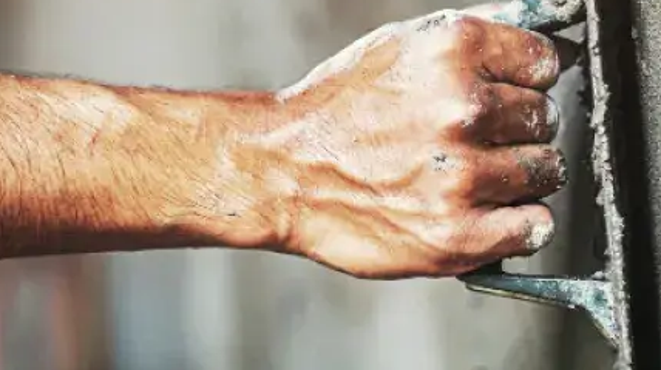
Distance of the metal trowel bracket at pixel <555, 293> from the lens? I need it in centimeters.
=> Maybe 70.3 centimeters.
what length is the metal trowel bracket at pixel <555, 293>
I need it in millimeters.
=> It comes to about 59 millimeters.
